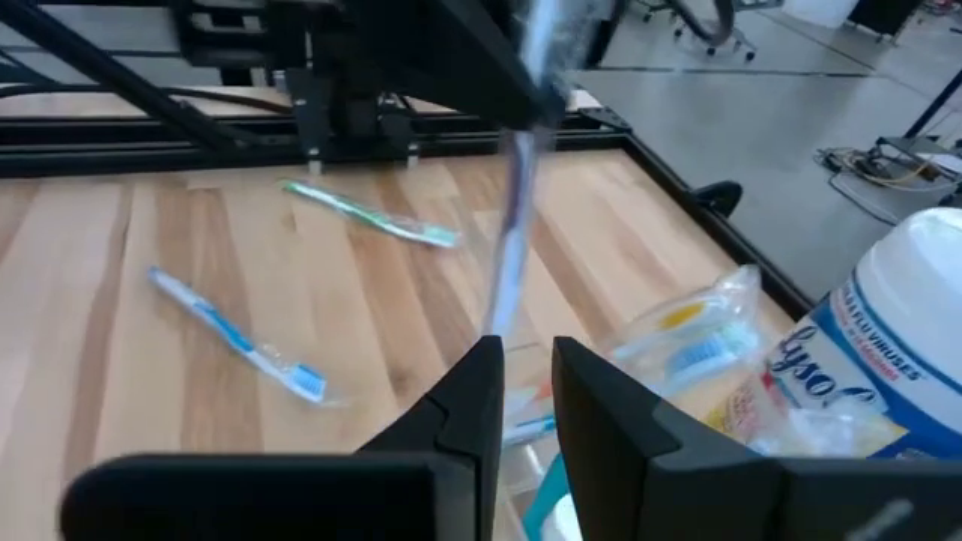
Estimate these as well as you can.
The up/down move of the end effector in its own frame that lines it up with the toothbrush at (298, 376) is 126 millimetres down.
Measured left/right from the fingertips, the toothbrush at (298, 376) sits 135 millimetres left.
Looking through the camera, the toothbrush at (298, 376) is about 331 millimetres away.
